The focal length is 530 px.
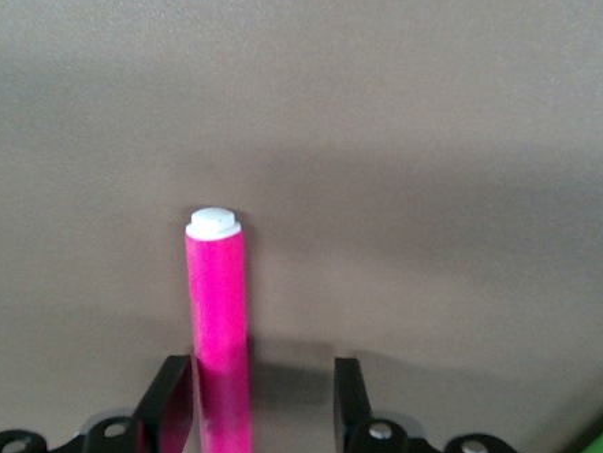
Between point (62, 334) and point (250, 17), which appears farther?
point (62, 334)

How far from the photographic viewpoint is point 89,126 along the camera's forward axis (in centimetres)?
14.9

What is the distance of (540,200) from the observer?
0.486 ft

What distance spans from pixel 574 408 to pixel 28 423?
0.579 ft

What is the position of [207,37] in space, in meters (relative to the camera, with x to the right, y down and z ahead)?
(-0.026, -0.051, 0.141)

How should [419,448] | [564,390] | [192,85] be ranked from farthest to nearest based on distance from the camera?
[564,390]
[192,85]
[419,448]

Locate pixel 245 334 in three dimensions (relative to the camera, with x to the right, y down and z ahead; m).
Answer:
(-0.017, 0.032, 0.158)

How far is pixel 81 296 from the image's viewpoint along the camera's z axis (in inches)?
6.47

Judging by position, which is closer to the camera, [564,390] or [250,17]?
[250,17]

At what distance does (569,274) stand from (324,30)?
0.099m

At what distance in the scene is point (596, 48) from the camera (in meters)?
0.136

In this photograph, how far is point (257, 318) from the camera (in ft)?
0.535

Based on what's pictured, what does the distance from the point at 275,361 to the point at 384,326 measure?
3.6cm

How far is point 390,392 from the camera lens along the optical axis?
16.8 cm

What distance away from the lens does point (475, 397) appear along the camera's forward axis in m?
0.167

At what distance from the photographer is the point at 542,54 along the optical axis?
5.40 inches

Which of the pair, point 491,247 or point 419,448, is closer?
point 419,448

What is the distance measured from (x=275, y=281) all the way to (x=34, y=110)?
8.5 centimetres

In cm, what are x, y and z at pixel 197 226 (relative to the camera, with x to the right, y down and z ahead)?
(-2.9, 0.0, 14.7)

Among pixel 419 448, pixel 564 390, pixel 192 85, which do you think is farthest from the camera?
pixel 564 390

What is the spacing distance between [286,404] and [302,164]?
0.077 m

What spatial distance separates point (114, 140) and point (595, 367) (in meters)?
0.158

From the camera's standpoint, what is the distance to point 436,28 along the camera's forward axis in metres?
0.137
